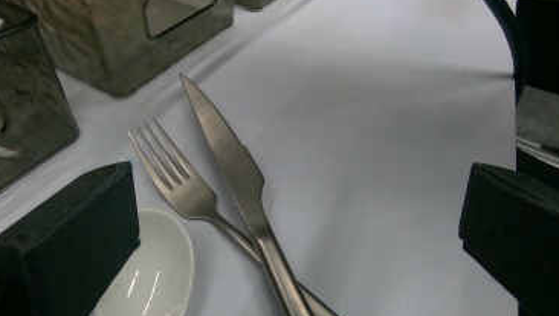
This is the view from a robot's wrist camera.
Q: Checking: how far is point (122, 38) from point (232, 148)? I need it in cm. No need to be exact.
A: About 10 centimeters apart.
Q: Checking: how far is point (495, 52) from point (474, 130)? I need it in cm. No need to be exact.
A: About 14 centimeters apart.
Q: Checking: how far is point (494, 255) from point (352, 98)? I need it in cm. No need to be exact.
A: About 20 centimeters apart.
